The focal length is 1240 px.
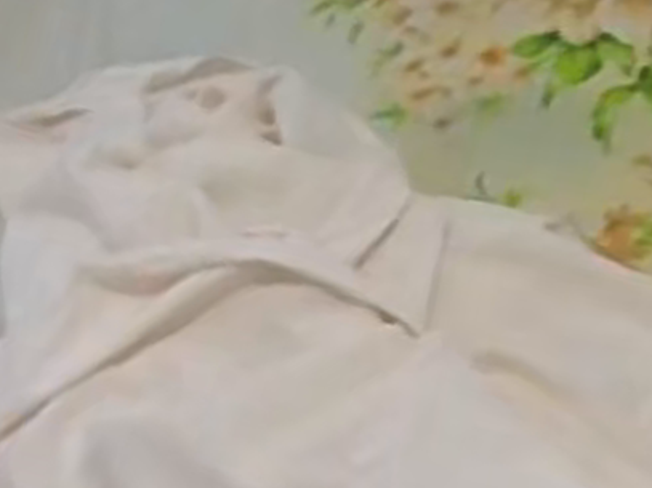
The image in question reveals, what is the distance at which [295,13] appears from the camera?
99.7cm

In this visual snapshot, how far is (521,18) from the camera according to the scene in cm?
98.1

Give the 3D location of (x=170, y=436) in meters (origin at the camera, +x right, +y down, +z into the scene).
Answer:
(-0.069, 0.085, 0.557)

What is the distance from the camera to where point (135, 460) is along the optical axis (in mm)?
560

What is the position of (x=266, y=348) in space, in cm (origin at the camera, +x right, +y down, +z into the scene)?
(-2.7, 4.7, 57.4)

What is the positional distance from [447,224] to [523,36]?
31.2 cm

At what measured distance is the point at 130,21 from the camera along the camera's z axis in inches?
38.76

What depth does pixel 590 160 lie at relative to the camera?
0.860 metres

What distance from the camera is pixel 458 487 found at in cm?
53.1

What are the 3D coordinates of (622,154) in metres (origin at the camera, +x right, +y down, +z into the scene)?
(0.204, -0.062, 0.860)

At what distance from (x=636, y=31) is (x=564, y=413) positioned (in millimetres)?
455

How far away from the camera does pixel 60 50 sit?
95.9 centimetres

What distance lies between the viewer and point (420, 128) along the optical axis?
897mm

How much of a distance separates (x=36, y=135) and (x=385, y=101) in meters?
0.256

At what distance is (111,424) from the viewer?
57.8 centimetres
